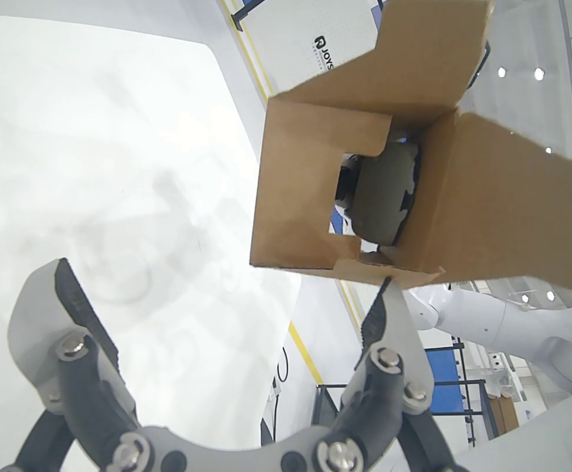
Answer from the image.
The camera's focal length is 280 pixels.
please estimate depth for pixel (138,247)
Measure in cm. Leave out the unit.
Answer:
29
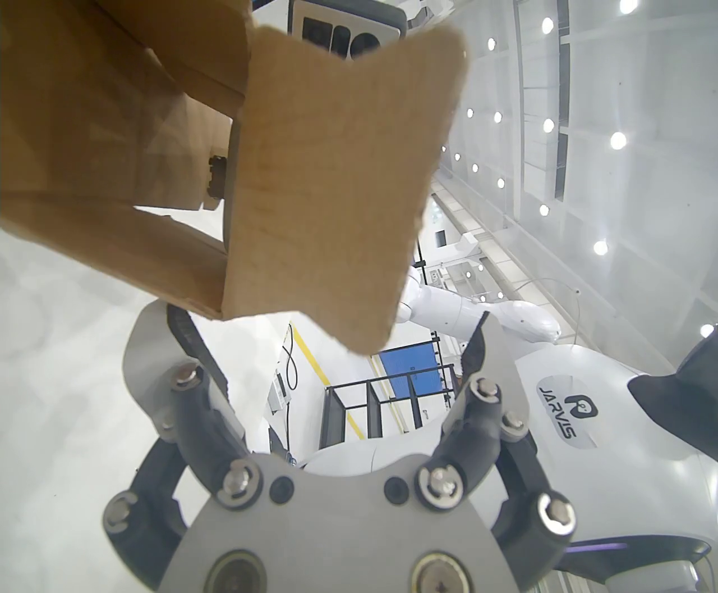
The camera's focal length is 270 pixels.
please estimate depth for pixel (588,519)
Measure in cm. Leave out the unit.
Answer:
26
